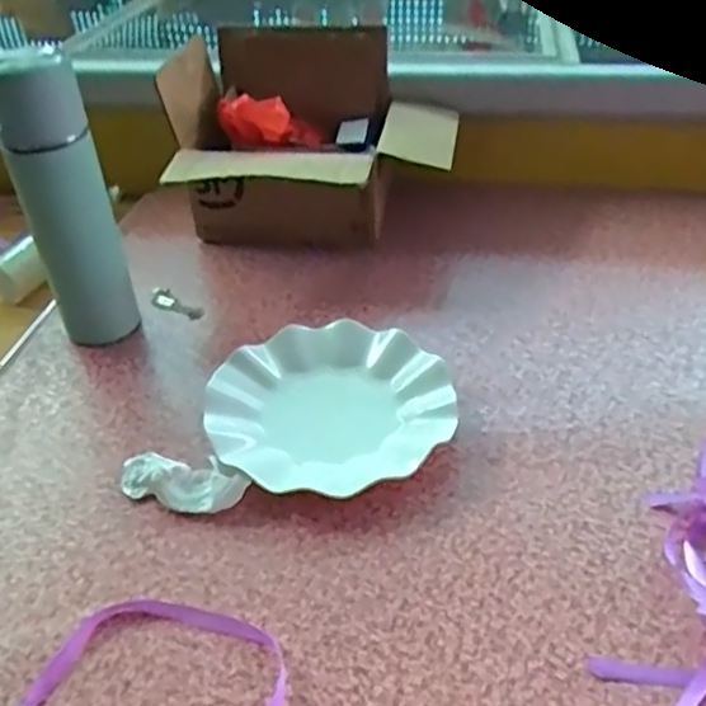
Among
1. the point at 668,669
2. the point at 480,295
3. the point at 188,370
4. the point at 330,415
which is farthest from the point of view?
the point at 480,295

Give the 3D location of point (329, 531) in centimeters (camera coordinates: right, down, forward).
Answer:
(-1.6, 11.8, 48.5)

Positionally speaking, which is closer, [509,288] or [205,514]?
[205,514]

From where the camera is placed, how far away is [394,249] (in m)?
0.761

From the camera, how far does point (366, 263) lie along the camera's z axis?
0.745 m

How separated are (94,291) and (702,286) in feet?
1.792

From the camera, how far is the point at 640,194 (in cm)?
83.0

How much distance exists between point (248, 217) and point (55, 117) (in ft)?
0.845

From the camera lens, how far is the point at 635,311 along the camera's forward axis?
2.149 feet

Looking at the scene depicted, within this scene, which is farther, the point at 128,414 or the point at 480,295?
the point at 480,295

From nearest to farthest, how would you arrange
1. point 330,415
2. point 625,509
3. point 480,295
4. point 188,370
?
1. point 625,509
2. point 330,415
3. point 188,370
4. point 480,295

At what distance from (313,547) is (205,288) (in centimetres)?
32.0

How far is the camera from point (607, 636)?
0.418 meters

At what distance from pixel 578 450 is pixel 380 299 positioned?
9.65 inches

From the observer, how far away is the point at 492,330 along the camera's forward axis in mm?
647

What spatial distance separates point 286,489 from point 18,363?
0.955 ft

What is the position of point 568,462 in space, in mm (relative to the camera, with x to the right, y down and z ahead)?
(153, 78, 521)

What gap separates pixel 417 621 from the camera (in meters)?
0.431

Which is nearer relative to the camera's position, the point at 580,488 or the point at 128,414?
the point at 580,488

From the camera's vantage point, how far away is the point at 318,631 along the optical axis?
0.430 m

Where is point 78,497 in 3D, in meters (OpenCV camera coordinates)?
(-0.194, 0.102, 0.519)

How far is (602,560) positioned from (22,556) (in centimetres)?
37.3

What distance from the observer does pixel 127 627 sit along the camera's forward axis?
17.18 inches
